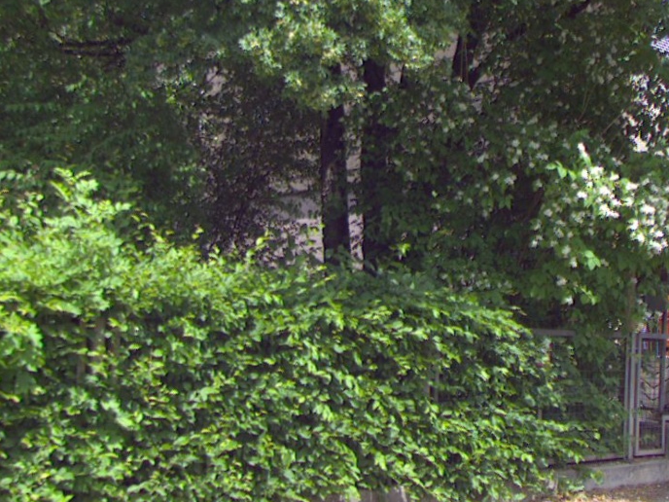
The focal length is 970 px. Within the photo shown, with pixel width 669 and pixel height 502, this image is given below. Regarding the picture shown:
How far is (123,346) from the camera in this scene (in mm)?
4665

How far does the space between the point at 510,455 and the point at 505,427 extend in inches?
7.2

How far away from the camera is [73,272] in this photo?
15.0ft

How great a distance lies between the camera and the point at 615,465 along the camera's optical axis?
23.9 ft

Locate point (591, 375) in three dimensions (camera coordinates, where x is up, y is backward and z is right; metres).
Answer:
(-0.91, -7.40, 1.94)

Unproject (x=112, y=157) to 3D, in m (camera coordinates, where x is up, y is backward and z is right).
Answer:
(0.62, -6.60, -1.53)

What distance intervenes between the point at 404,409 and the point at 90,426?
6.87 feet

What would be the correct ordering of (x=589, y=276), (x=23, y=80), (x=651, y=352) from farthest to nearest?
(x=651, y=352) > (x=589, y=276) > (x=23, y=80)

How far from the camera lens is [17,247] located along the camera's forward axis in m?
4.56

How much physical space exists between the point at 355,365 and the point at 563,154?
8.14ft

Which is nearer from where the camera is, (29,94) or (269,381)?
(269,381)

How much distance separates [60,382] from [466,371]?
2.77 m

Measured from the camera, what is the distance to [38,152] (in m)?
6.87

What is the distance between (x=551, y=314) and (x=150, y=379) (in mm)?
4081

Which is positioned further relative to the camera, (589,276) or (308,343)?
(589,276)

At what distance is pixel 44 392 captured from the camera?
176 inches

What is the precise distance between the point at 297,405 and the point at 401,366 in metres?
0.80

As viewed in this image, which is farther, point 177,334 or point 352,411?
point 352,411

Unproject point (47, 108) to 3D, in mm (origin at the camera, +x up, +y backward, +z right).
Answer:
(1013, -7106, -2131)

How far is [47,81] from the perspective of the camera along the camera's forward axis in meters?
7.10

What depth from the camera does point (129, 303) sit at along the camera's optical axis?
4.65 m

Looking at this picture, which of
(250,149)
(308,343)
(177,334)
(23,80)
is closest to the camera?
(177,334)

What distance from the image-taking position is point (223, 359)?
5.13 meters
